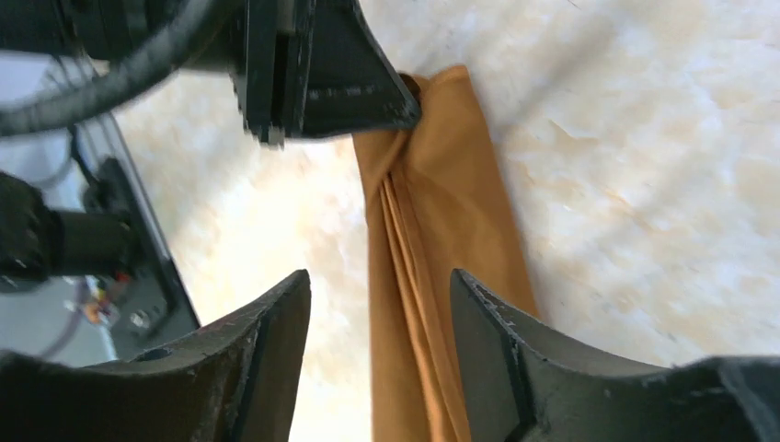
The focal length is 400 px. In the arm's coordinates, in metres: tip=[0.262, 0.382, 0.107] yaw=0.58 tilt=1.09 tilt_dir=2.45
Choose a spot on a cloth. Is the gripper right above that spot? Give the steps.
Cloth: pixel (442, 229)
Going straight down, the gripper lands at: (460, 279)
Gap right in the picture ~ -0.007 m
Gap up in the picture ~ 0.028 m
Picture right, in the arm's axes = (cos(yaw), sin(yaw)) = (cos(0.58), sin(0.58)) = (0.836, 0.548)
Picture up, in the arm's axes = (-sin(yaw), cos(yaw)) = (-0.548, 0.836)
Move = gap right * picture right + gap up * picture up = -0.007 * (0.836, 0.548) + 0.028 * (-0.548, 0.836) = (-0.021, 0.020) m
New position = tip + move = (0.262, 0.382) + (-0.021, 0.020) = (0.241, 0.402) m
Distance to move = sqrt((-0.021)**2 + 0.020**2) = 0.029 m
Lined up (within 0.02 m)? 0.029 >= 0.02, so no
